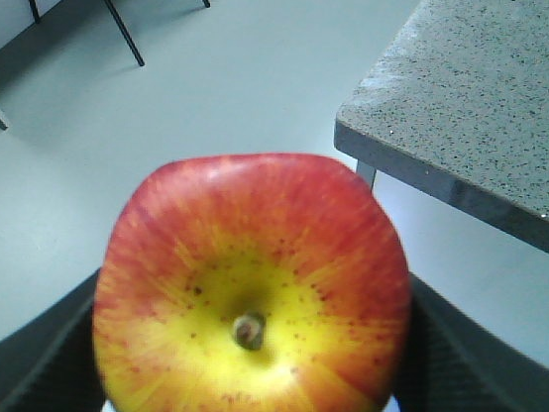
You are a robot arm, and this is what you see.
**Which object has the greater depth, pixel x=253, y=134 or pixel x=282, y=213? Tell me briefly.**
Pixel x=253, y=134.

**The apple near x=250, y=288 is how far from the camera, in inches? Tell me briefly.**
3.8in from the camera.

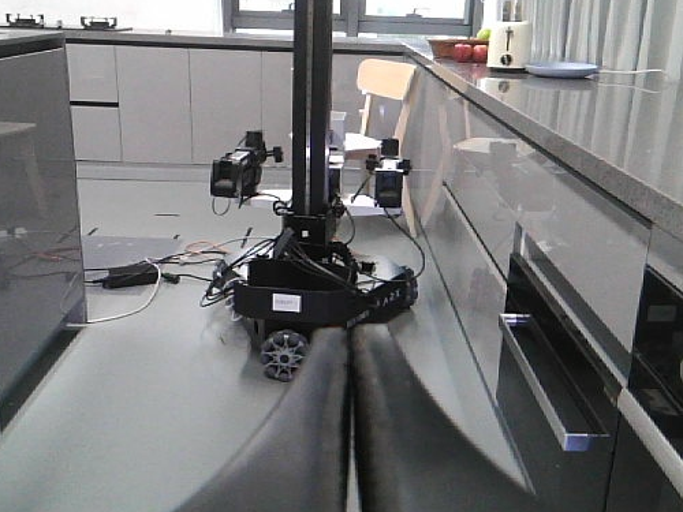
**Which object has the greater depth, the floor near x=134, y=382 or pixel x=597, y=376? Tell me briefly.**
The floor near x=134, y=382.

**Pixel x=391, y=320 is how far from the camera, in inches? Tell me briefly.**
90.8in from the camera.

